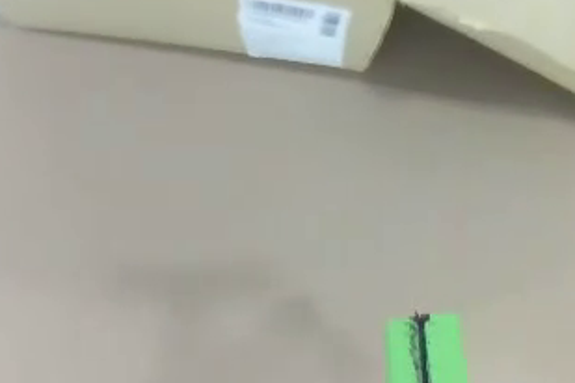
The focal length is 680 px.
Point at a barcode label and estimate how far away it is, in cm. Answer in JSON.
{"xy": [291, 30], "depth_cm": 31.7}
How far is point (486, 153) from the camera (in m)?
0.39
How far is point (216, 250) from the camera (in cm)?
36.7
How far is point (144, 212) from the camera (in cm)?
36.7
